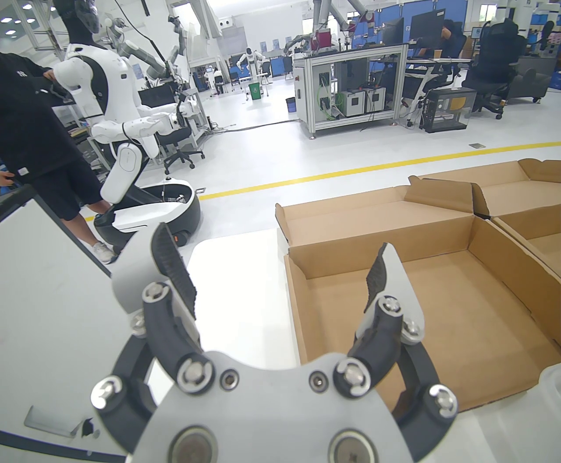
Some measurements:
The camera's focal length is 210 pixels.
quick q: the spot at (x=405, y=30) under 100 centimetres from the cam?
no
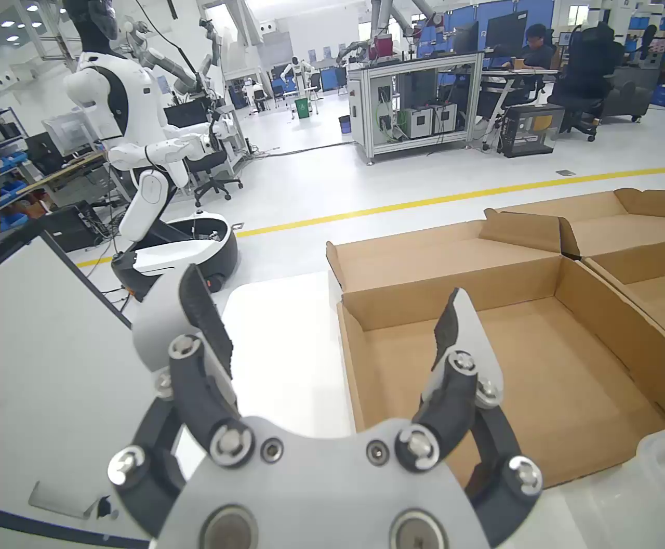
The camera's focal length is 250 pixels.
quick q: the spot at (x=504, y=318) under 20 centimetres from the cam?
no
